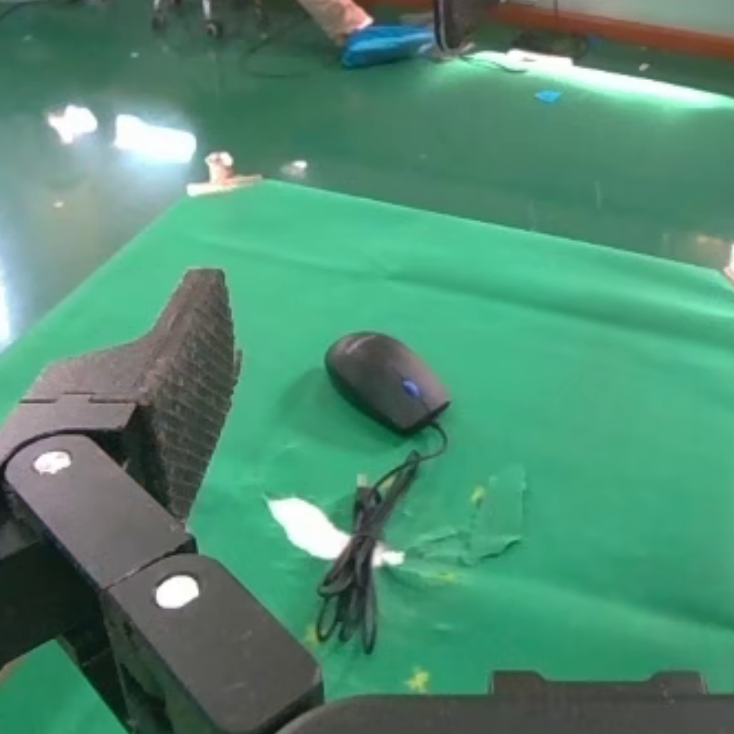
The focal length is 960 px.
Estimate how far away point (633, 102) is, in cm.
298.9
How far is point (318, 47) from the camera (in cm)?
320.1
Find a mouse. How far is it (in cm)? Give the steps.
Position in the image: (384, 375)
Opposite edges: (359, 411), (411, 351)
Apparent size = sqrt((411 - 359)^2 + (411 - 351)^2) = 79 px
True size ≈ 6.2 cm
Depth = focal length * true size / apparent size = 960 * 6.2 / 79 = 75.3 cm
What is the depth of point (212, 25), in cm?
322.4
